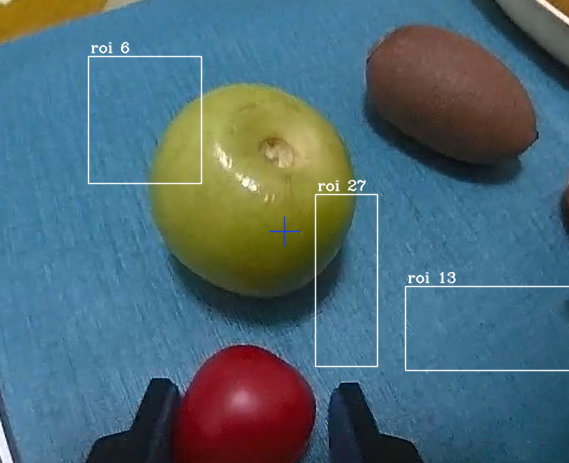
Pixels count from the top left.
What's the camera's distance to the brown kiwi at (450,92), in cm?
15.5
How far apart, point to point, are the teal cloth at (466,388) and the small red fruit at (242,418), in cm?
7.0
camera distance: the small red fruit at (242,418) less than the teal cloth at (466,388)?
Yes
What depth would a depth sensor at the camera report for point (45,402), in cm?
11.9
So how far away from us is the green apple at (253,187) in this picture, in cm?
10.9
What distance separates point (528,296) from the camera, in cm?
15.2
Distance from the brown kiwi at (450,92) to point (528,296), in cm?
7.0
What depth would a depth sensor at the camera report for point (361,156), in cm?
17.6
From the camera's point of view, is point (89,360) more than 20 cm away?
No
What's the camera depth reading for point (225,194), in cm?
10.8
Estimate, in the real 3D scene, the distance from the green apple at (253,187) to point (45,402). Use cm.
7.9
